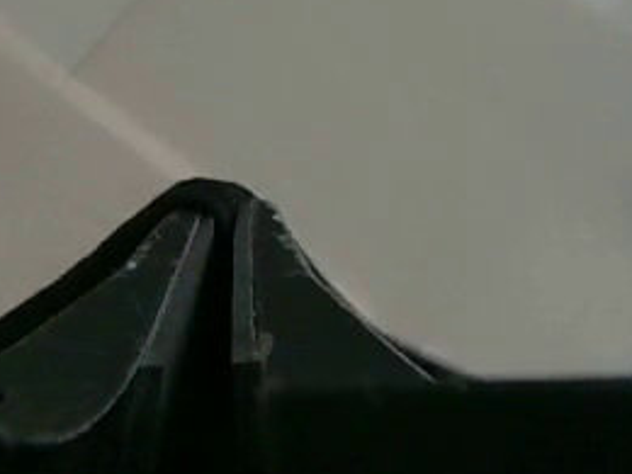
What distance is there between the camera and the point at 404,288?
1.007 metres

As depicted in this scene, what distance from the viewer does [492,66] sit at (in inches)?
36.26

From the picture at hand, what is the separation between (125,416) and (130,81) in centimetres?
67.9

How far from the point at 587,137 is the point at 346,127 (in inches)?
12.99

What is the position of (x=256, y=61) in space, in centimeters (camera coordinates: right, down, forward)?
(-4.9, -14.5, 77.4)

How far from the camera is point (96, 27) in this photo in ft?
2.243

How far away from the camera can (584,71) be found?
99.8 cm

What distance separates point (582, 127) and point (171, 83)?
502 mm

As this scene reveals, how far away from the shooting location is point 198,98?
760mm

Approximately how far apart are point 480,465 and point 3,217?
2.390 feet

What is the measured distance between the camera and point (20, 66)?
666 mm

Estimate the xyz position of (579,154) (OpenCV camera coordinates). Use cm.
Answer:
(28.9, -9.3, 105.9)

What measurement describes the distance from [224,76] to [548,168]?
1.413ft

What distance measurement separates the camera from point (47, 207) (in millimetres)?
737

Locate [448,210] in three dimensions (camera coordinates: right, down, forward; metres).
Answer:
(0.134, -0.030, 0.986)

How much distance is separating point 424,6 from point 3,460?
0.835m

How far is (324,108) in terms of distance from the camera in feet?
2.745

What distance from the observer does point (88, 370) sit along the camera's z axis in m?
0.082
